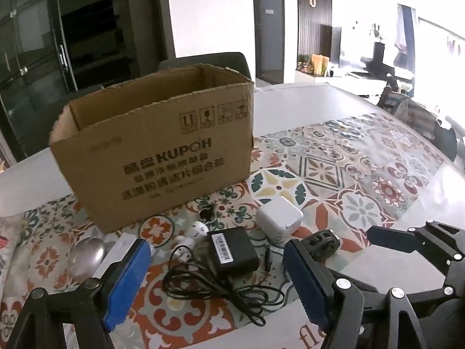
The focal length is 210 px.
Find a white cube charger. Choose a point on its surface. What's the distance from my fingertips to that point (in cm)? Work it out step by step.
Where the fingertips would meet: pixel (216, 241), depth ≈ 13.1 cm
White cube charger: pixel (278, 218), depth ≈ 22.3 cm
Ahead = object depth - fingertip depth = 22.3 - 13.1 = 9.2 cm
Right of the fingertips ≈ 6.9 cm
Down from the fingertips ≈ 0.1 cm
Straight-line distance = √(ahead² + right² + down²) = √(9.2² + 6.9² + 0.1²) = 11.5 cm
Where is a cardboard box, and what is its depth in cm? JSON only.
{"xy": [140, 148], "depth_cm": 20.0}
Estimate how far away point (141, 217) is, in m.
0.263
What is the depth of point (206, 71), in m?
0.300
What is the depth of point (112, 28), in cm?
188.5
